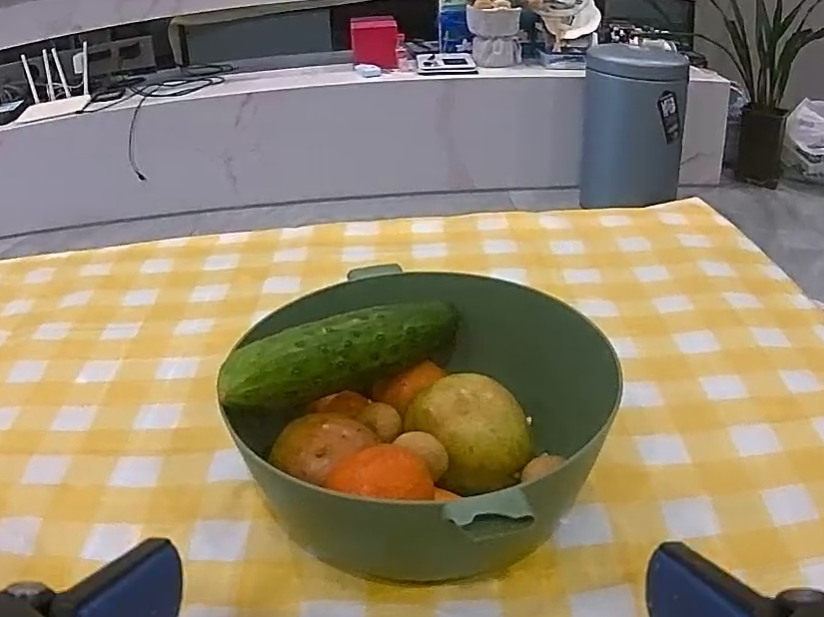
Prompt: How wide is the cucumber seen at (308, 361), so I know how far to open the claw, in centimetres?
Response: 4 centimetres

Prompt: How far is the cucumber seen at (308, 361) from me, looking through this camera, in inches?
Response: 14 inches

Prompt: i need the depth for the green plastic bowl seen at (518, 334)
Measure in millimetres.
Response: 430 millimetres

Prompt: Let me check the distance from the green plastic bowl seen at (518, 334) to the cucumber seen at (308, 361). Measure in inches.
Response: 5 inches

